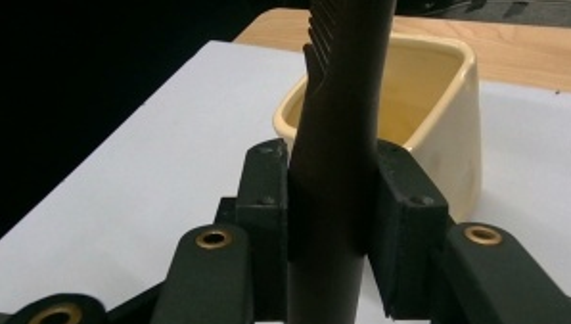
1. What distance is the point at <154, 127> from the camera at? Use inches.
18.0
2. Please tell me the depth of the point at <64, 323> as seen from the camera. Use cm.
6.1
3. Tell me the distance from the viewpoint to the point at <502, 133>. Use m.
0.291
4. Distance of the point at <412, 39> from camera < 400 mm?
yep
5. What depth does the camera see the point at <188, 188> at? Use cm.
37.4
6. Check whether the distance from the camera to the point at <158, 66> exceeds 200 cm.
nope
